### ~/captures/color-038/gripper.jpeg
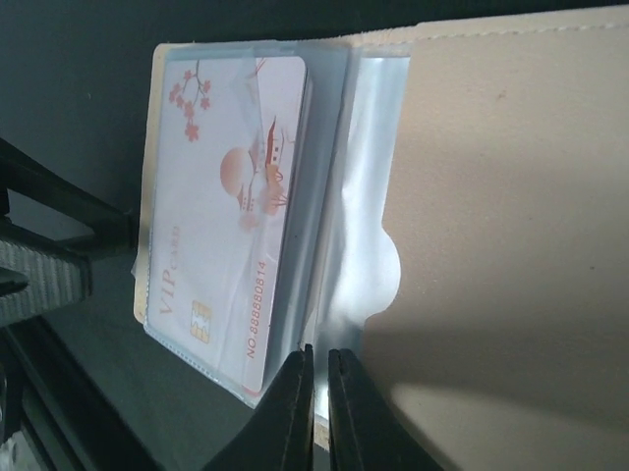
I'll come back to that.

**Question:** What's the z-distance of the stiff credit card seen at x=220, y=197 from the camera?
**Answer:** About 10.7 centimeters

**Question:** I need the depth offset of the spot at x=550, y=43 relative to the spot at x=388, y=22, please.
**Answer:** About -2.3 centimeters

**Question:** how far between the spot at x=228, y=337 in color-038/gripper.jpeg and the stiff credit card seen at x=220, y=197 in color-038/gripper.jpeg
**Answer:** About 4.0 centimeters

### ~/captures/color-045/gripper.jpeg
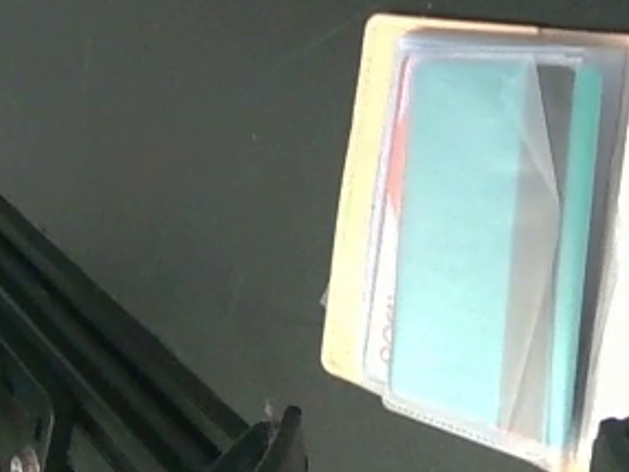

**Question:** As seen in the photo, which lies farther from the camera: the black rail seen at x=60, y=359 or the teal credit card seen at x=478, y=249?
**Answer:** The black rail

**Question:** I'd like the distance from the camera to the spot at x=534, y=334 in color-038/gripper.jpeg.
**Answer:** About 6.9 centimeters

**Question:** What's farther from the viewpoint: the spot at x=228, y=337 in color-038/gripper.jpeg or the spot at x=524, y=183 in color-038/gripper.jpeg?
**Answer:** The spot at x=228, y=337 in color-038/gripper.jpeg

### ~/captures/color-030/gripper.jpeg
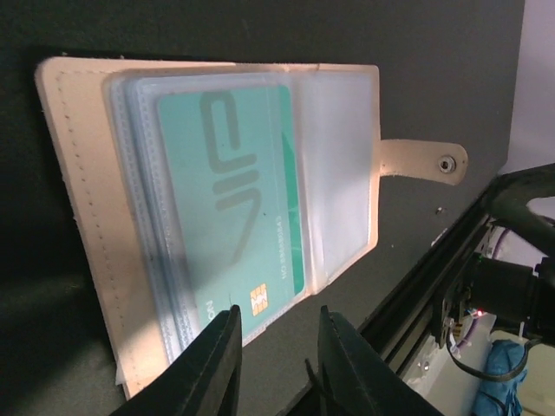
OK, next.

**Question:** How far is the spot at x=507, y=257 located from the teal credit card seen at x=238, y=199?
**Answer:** About 55.9 centimeters

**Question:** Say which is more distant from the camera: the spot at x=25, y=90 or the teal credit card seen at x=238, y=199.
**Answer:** The teal credit card seen at x=238, y=199

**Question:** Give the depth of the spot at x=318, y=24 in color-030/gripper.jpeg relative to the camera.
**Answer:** About 14.5 centimeters

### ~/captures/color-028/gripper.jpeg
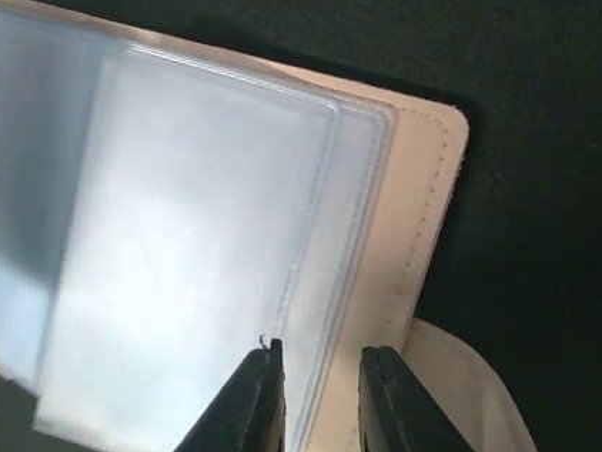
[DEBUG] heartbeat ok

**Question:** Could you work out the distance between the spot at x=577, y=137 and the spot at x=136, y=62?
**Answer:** About 9.5 centimeters

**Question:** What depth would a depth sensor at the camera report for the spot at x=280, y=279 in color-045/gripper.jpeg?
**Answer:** About 28.1 centimeters

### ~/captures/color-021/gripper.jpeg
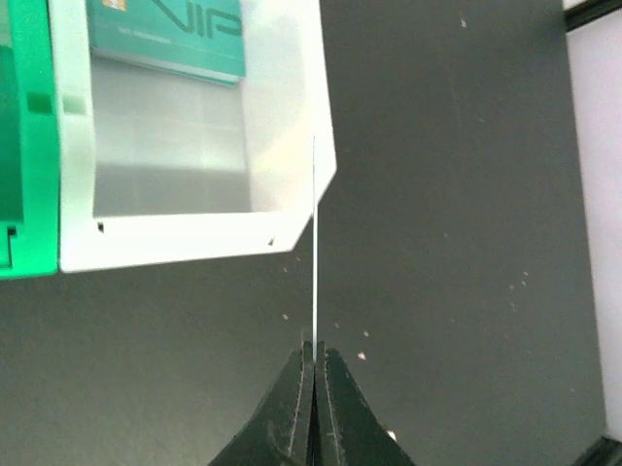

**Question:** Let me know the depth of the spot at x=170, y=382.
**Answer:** About 21.6 centimeters

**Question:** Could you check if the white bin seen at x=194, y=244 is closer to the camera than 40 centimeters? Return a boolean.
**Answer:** True

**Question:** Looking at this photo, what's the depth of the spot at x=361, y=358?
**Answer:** About 30.1 centimeters

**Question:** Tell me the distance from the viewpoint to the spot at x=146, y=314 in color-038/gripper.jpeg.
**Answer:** About 14.1 centimeters

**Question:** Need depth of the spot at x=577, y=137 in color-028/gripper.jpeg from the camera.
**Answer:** About 9.4 centimeters

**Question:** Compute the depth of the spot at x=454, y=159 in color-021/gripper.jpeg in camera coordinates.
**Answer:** About 40.0 centimeters

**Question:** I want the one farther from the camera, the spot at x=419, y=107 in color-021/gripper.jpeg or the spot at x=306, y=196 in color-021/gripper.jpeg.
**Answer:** The spot at x=419, y=107 in color-021/gripper.jpeg

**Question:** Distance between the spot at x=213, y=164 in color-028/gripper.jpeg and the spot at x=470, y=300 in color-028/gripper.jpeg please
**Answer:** About 5.9 centimeters

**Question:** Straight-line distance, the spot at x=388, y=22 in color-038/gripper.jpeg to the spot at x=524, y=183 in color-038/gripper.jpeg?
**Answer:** About 4.9 centimeters

